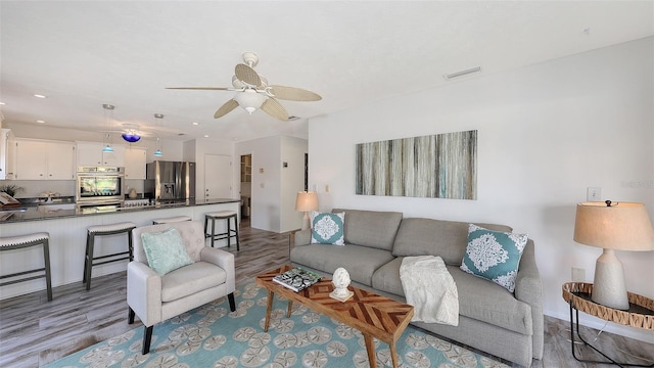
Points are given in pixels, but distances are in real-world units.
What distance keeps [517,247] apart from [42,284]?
16.6 ft

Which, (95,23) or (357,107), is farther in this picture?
(357,107)

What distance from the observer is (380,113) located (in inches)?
139

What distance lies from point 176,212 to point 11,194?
3.59 meters

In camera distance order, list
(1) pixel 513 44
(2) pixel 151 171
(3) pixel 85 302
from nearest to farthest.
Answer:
(1) pixel 513 44 < (3) pixel 85 302 < (2) pixel 151 171

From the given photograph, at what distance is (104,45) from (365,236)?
3.15 metres

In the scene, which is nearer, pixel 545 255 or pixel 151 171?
pixel 545 255

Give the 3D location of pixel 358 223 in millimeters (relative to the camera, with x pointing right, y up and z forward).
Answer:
(414, -522, 3281)

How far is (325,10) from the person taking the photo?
64.5 inches

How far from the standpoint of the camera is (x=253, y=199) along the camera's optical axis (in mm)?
6512

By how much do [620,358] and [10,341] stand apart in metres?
4.75

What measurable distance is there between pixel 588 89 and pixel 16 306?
5.96 metres

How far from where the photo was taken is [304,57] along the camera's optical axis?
7.36 ft

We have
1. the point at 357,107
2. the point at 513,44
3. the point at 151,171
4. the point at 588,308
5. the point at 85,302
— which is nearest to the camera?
the point at 588,308

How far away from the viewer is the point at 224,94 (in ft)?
10.4

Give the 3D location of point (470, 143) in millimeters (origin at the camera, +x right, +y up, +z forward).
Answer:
(1613, 453, 2775)

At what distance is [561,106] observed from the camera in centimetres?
233

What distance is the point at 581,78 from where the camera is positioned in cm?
225

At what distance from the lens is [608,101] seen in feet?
7.06

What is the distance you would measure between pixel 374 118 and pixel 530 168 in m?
1.92

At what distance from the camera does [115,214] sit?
3393 mm

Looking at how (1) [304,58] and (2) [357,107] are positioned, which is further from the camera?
(2) [357,107]

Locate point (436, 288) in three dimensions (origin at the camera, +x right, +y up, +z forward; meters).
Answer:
(0.90, -0.85, 2.01)
